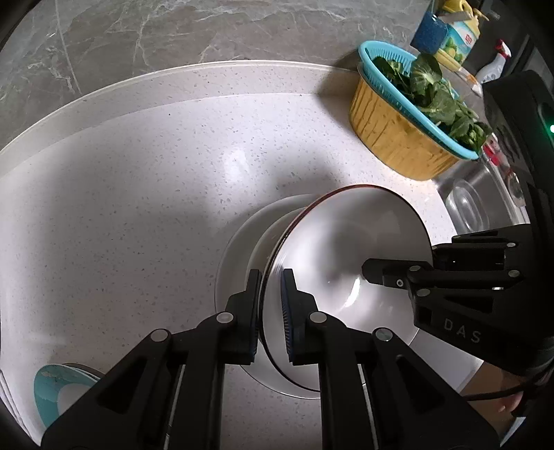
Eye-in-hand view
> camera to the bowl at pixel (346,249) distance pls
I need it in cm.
About 15.5 centimetres.
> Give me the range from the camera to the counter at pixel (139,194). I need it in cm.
Roughly 24.5 centimetres.
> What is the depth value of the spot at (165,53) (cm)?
About 24.3 centimetres.
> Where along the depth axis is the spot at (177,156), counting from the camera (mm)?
Somewhere near 285 millimetres.
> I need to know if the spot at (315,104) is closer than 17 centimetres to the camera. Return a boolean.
False
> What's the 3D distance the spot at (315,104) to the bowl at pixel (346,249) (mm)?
About 359 millimetres apart.
